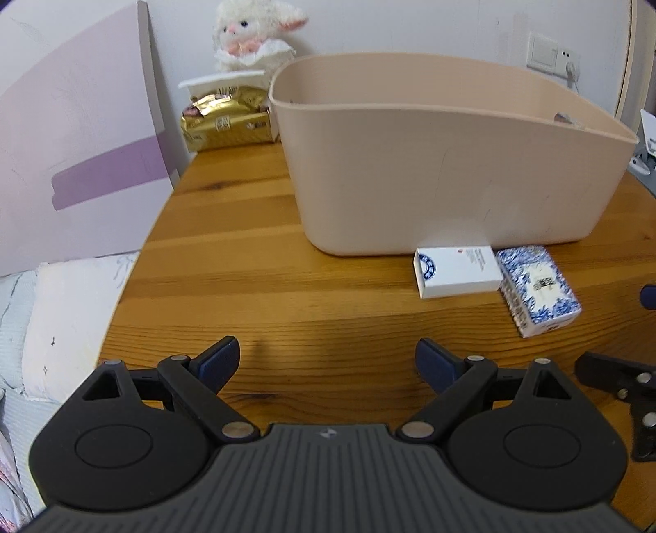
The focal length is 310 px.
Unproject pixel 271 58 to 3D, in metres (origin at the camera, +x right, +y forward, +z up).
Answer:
(-0.085, 0.370, 0.310)

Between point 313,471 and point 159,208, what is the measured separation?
0.652m

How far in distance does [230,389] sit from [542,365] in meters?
0.159

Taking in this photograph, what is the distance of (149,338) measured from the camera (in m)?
0.190

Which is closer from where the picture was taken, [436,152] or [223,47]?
[436,152]

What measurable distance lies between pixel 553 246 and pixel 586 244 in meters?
0.049

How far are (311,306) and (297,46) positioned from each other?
513 mm

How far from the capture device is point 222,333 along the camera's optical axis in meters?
0.191

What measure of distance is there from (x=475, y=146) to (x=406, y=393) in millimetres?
137

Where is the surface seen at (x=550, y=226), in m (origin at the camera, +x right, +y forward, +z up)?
(0.168, 0.187, 0.032)

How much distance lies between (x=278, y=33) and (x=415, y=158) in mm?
410

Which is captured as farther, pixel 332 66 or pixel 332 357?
pixel 332 66

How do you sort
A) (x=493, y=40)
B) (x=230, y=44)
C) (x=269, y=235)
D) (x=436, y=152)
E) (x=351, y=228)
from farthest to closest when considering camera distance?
(x=493, y=40) > (x=230, y=44) > (x=269, y=235) > (x=351, y=228) > (x=436, y=152)

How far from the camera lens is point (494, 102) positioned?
0.287 meters

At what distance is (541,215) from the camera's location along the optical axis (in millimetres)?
177

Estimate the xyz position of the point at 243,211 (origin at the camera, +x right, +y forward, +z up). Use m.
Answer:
(-0.081, 0.279, 0.054)

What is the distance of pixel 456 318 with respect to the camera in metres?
0.184

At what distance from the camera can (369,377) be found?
0.164 meters

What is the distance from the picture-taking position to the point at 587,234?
0.200 m

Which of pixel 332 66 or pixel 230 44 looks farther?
pixel 230 44

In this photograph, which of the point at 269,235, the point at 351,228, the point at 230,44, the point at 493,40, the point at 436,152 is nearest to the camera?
the point at 436,152

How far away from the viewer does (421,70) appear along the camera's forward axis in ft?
0.885

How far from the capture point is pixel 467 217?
0.589ft
